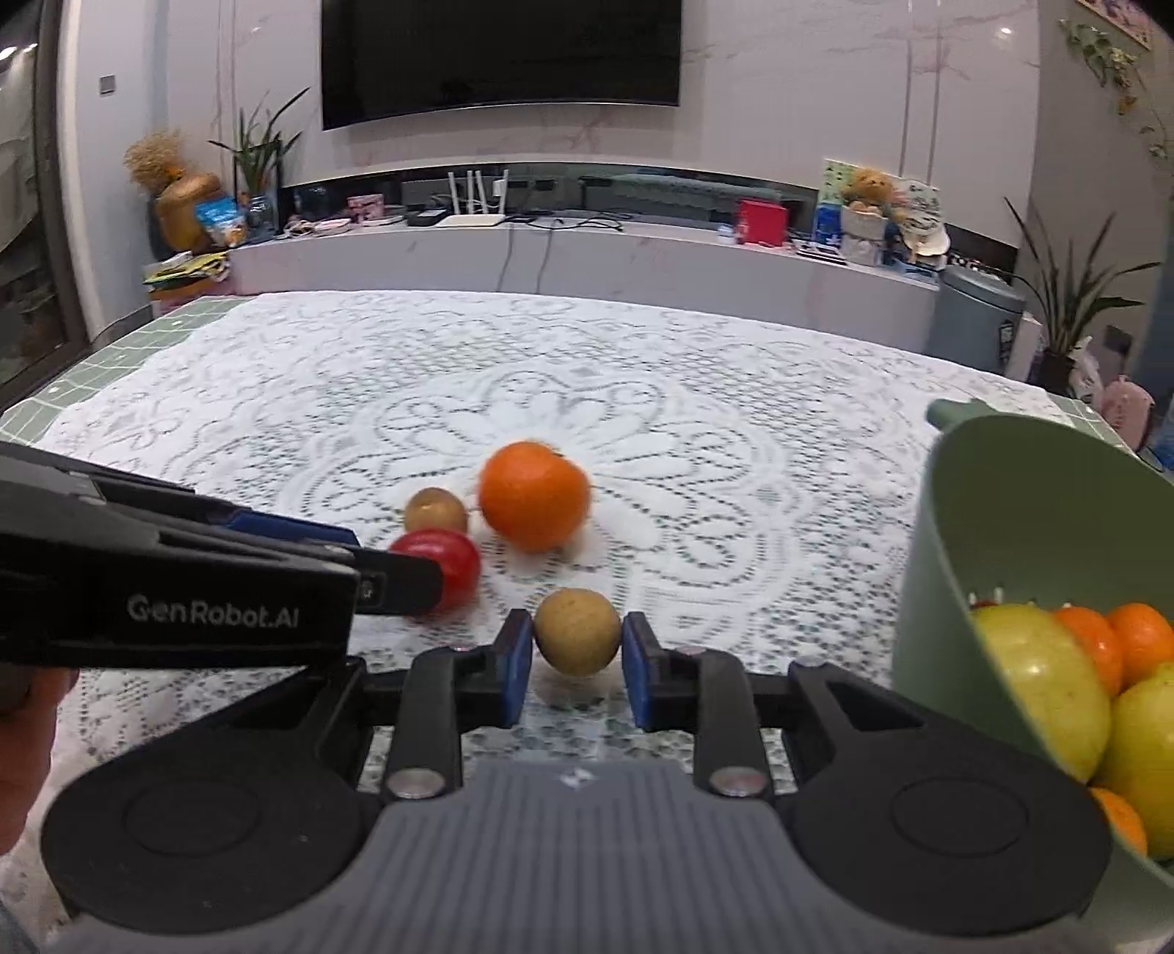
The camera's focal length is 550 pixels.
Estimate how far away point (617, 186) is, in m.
1.57
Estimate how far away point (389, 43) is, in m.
1.27
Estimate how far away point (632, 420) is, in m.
0.31
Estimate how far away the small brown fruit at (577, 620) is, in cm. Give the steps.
Real span ≈ 2.4 cm
Endpoints: (577, 588), (577, 678)
Apparent span = 678 - 588 = 90 px
Depth = focal length * real span / apparent span = 550 * 2.4 / 90 = 14.7 cm
